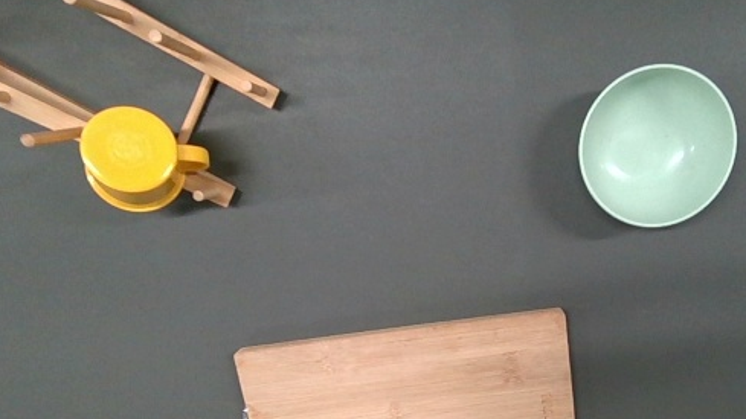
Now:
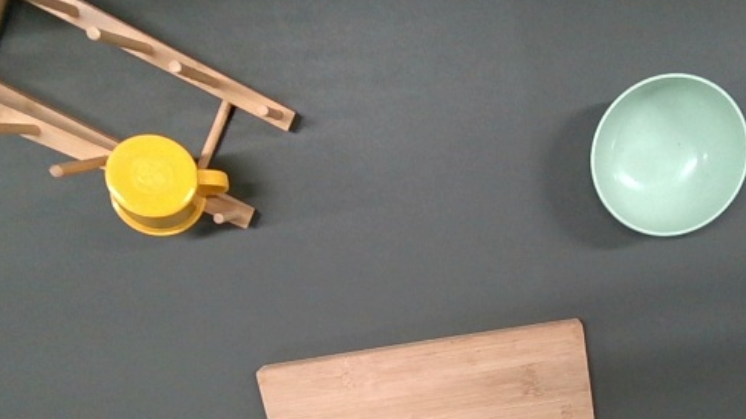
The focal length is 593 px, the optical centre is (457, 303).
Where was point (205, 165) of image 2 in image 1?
[185, 140]
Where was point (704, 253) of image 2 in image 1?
[687, 246]
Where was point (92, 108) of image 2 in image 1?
[66, 77]
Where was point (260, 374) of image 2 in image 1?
[238, 356]
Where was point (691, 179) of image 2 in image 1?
[678, 171]
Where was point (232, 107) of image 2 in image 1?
[214, 81]
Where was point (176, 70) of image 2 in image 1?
[156, 41]
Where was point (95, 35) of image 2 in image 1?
[71, 0]
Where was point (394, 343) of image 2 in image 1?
[375, 328]
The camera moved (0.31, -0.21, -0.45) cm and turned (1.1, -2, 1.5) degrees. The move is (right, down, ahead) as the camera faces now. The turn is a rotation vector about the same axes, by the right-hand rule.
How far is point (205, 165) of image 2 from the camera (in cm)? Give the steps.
Same point in image 1: (185, 140)
Lens distortion: small
With the camera's turn undone = (185, 140) rotated by (-1.1, 2, -1.5) degrees = (207, 161)
Shift in y = 161 - 165 = -4 px, too small to triangulate
Depth ~ 55.3 cm
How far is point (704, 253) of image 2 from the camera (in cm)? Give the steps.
Same point in image 1: (687, 246)
Lens distortion: small
With the camera's turn undone = (687, 246) rotated by (-1.1, 2, -1.5) degrees = (709, 250)
Shift in x = 709 - 704 = 5 px, too small to triangulate
Depth ~ 57.2 cm
